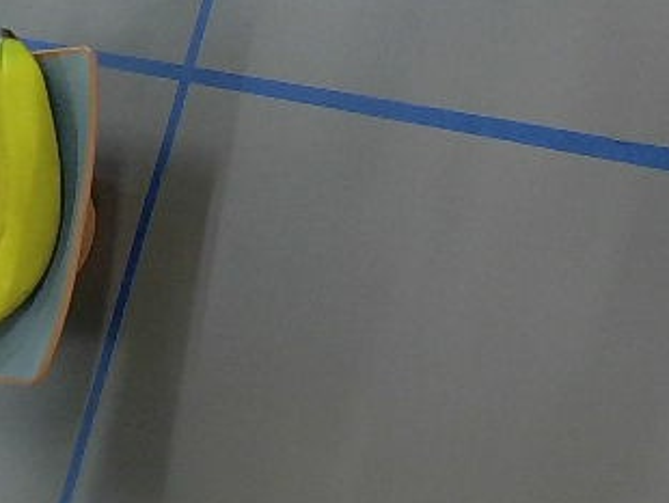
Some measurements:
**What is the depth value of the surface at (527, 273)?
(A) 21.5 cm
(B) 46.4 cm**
B

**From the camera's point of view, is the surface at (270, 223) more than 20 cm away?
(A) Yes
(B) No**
A

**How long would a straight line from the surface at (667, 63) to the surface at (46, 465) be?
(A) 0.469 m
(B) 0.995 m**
A

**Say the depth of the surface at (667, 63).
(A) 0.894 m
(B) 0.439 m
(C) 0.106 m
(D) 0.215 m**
B

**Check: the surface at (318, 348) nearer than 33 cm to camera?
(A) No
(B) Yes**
A

